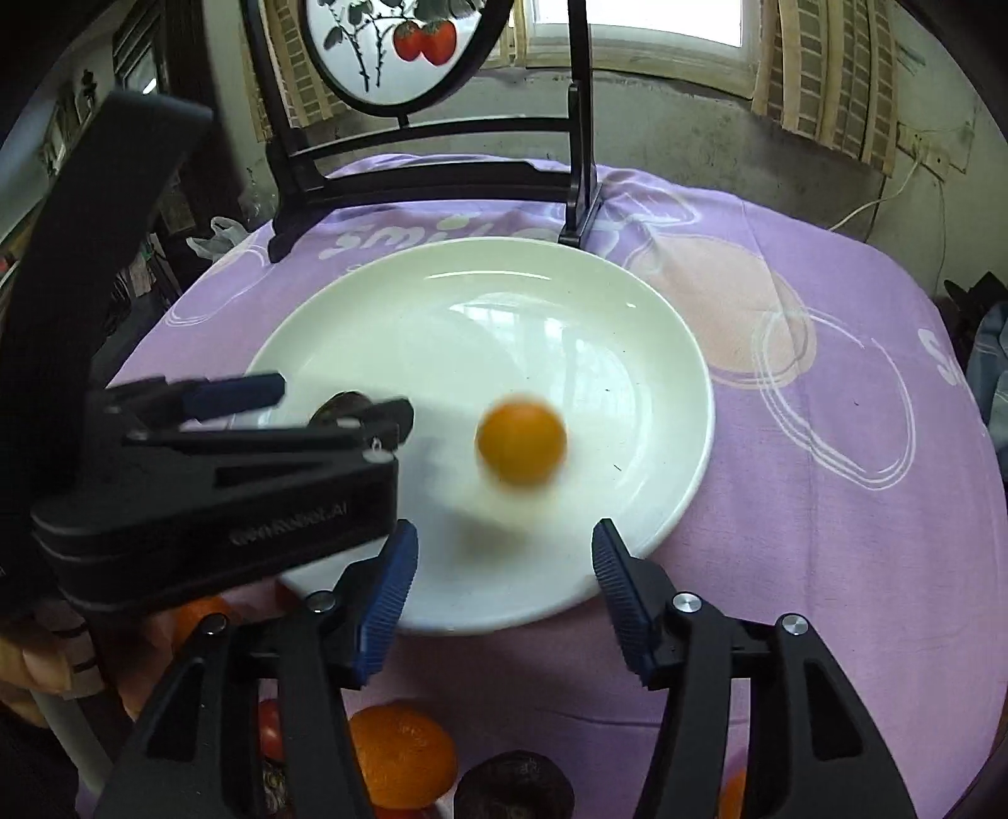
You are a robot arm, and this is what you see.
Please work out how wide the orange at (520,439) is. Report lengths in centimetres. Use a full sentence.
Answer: For the orange at (520,439), the width is 3.8 cm.
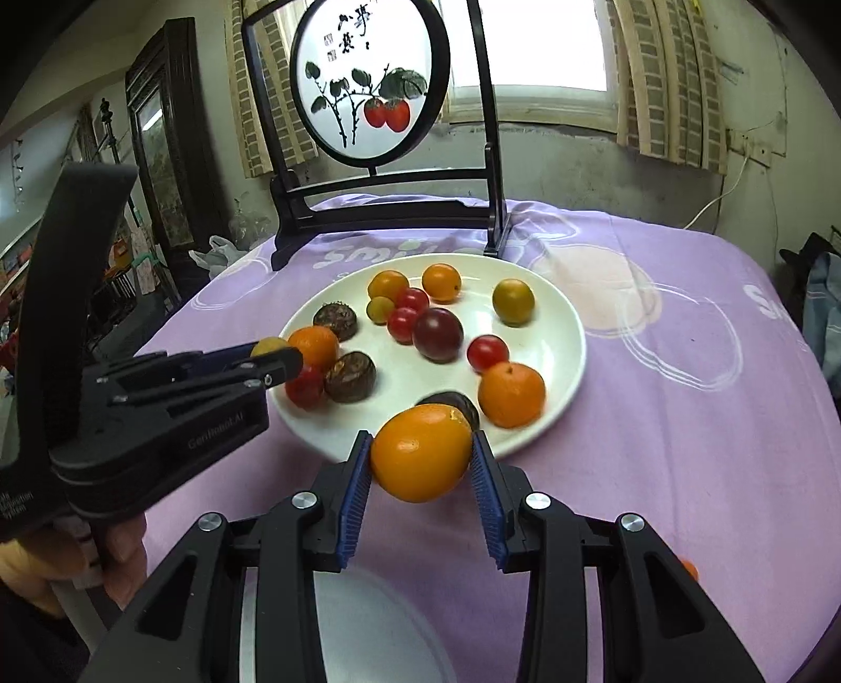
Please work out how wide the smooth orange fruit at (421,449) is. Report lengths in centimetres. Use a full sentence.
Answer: For the smooth orange fruit at (421,449), the width is 3.8 cm.
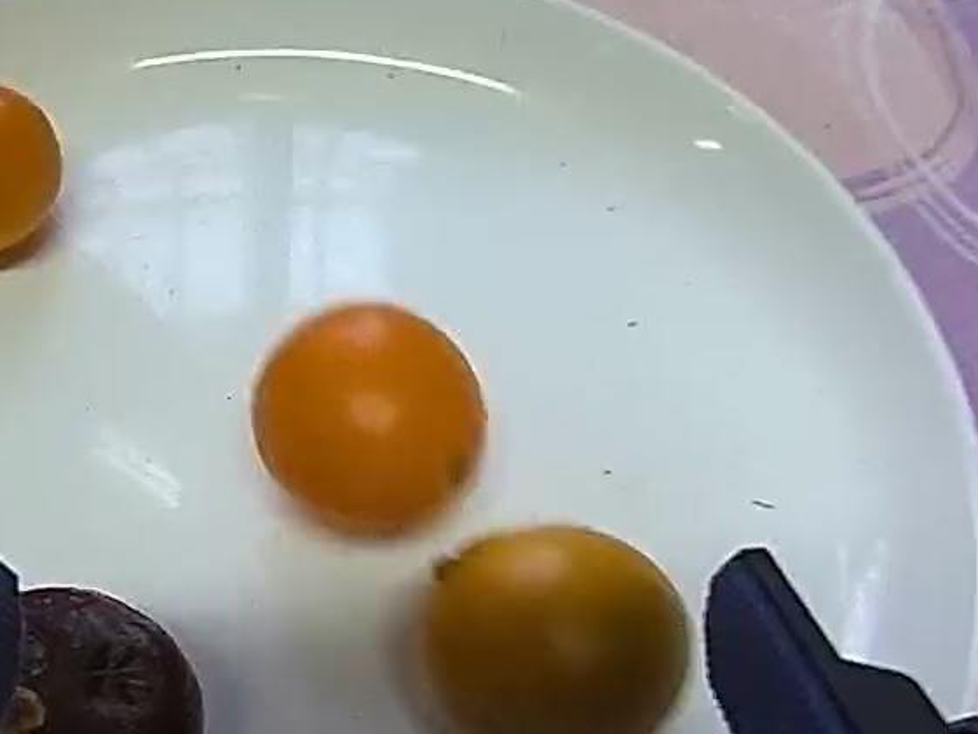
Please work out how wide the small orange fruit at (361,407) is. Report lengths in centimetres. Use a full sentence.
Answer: For the small orange fruit at (361,407), the width is 3.9 cm.
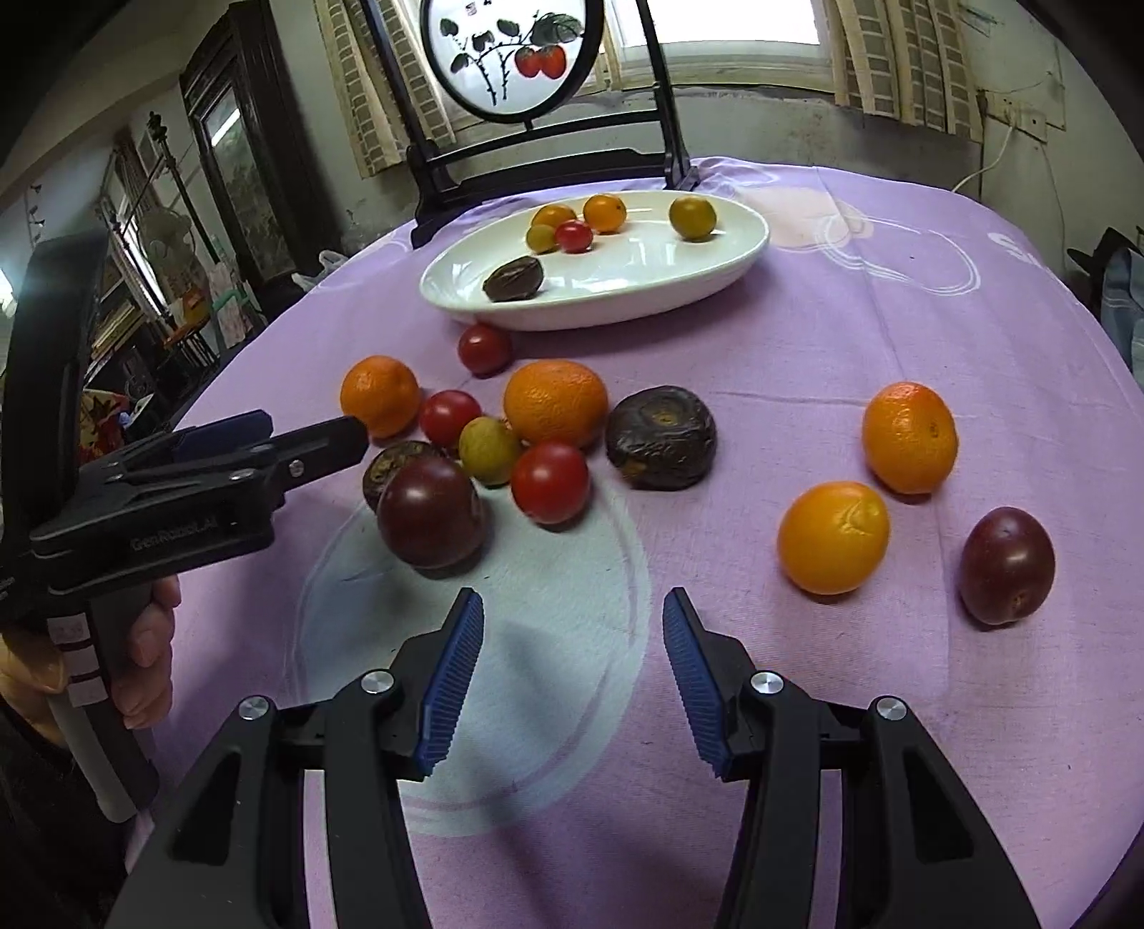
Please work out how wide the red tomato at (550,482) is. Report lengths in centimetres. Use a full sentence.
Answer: For the red tomato at (550,482), the width is 2.9 cm.
